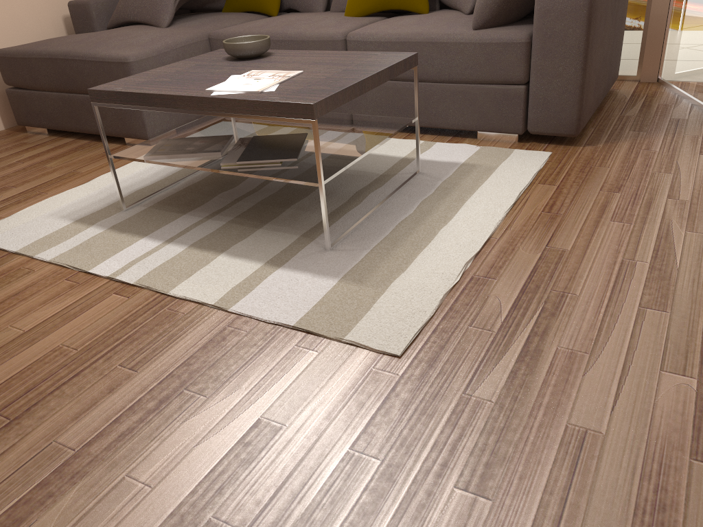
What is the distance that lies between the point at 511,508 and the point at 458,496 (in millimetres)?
110

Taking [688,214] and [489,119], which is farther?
[489,119]

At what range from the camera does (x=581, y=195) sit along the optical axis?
2.55m

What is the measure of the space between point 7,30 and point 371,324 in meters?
3.84

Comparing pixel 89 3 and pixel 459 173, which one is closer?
pixel 459 173

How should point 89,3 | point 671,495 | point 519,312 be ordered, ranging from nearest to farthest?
point 671,495 < point 519,312 < point 89,3

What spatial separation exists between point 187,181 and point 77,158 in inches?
38.0

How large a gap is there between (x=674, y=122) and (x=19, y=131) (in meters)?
4.15

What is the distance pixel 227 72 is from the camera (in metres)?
2.58

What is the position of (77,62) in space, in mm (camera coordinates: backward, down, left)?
(-3569, -1177, 1604)

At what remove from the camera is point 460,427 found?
4.75ft

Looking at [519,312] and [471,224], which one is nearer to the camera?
[519,312]

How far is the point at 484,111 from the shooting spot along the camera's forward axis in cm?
318

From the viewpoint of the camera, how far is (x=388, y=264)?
2.15 metres

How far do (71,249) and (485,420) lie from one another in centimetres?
182

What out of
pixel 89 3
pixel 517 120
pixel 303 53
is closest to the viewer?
pixel 303 53

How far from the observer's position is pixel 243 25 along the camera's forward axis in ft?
12.7

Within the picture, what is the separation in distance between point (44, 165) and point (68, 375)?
7.17ft

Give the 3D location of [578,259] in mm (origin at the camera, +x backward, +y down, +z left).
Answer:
(-2090, -13, -779)

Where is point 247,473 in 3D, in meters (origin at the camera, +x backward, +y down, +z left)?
(-1.38, 0.47, 0.24)

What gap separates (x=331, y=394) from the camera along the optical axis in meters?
1.58

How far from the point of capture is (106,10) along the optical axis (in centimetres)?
431

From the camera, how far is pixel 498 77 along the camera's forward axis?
306cm
